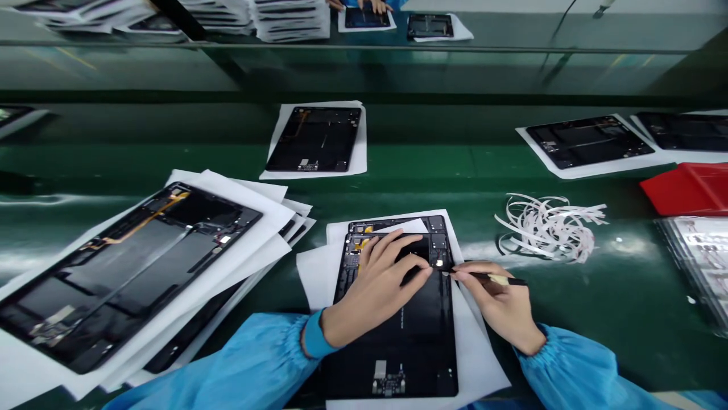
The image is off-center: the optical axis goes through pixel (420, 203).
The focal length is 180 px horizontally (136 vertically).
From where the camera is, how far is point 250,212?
0.821 ft

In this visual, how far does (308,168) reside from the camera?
0.346 metres

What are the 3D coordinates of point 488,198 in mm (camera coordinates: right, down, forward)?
(123, -12, 320)

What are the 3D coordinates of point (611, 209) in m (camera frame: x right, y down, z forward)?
(0.343, 0.014, 0.318)

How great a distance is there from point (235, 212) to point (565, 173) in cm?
56.8

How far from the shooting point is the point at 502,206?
31.6 centimetres

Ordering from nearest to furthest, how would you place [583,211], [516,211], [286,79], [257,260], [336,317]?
[336,317], [257,260], [583,211], [516,211], [286,79]

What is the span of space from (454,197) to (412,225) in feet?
0.323

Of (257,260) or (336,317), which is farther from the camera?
(257,260)

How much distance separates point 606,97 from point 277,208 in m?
1.334

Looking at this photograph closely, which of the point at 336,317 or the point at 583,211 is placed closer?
the point at 336,317

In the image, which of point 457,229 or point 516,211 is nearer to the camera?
point 457,229

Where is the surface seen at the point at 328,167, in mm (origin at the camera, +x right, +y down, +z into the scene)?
(-179, -93, 346)

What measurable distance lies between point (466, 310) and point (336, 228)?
0.244 meters

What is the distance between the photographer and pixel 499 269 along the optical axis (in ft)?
0.701

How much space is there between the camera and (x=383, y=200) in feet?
1.031

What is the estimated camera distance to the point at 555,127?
413 millimetres

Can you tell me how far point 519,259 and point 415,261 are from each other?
0.172 meters

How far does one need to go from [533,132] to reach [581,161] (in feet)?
0.434

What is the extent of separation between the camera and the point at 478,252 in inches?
11.12

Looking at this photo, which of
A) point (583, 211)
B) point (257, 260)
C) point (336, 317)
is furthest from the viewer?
point (583, 211)

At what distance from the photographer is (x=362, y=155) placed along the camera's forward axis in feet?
1.174

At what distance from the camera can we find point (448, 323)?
0.232 m
